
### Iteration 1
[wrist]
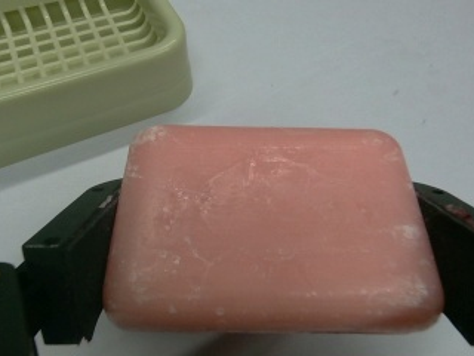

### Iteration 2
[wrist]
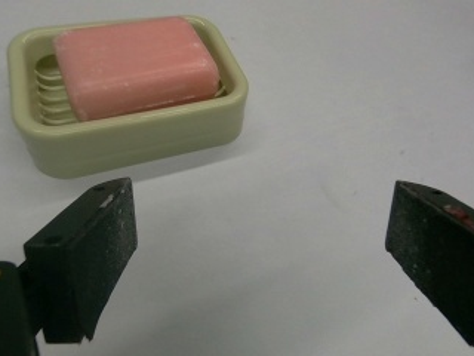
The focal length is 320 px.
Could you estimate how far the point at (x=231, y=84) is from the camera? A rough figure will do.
19cm

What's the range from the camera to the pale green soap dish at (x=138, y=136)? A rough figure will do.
17cm

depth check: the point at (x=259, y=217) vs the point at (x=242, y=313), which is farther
The point at (x=259, y=217)

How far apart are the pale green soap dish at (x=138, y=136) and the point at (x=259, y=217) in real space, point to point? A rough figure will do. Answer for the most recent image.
8cm

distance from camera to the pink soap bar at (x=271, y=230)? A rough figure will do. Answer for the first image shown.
7cm

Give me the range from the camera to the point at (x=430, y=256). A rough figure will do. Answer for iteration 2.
8cm

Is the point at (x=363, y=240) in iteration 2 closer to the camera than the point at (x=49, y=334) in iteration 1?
No

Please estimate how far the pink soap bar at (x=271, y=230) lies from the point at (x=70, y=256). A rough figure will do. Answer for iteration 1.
4cm

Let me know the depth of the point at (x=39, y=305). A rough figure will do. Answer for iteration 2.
6cm

